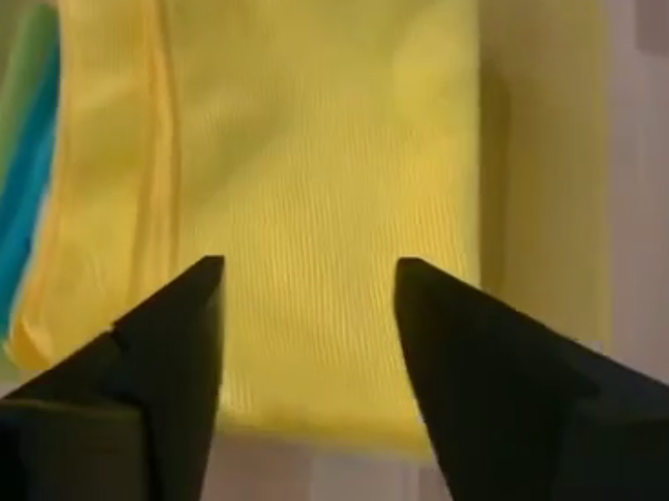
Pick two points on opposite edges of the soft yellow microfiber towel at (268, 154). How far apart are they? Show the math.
True span ~ 14.7 cm
Edges: (59, 128), (477, 181)
Span in pixels = sqrt((477 - 59)**2 + (181 - 128)**2) = 421 px
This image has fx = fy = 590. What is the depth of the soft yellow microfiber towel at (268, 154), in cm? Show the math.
Depth = focal length * true span / span in pixels = 590 * 14.7 / 421 = 20.6 cm
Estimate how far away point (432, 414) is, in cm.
8.8
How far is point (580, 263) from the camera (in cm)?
25.3
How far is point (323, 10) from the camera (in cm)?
21.8
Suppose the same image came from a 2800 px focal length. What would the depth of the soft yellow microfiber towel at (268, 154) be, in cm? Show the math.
Depth = focal length * true span / span in pixels = 2800 * 14.7 / 421 = 97.8 cm
